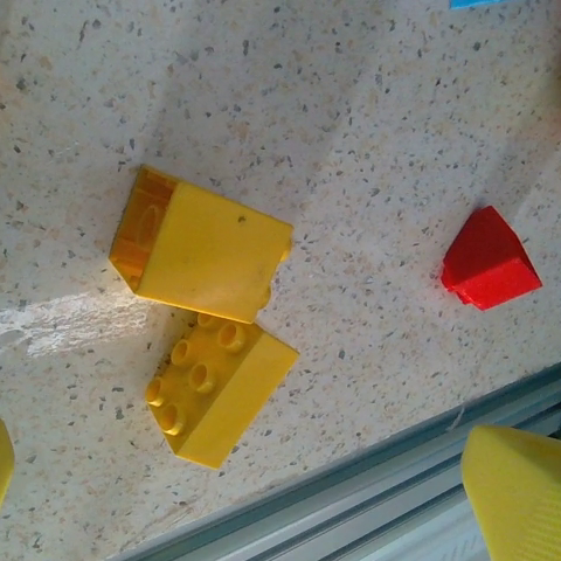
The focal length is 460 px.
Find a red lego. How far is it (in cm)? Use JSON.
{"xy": [490, 271], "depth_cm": 19.7}
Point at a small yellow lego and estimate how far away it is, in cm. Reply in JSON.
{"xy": [191, 248], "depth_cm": 11.8}
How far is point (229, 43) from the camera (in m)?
0.136
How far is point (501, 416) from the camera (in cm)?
29.9
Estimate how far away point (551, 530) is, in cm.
6.8
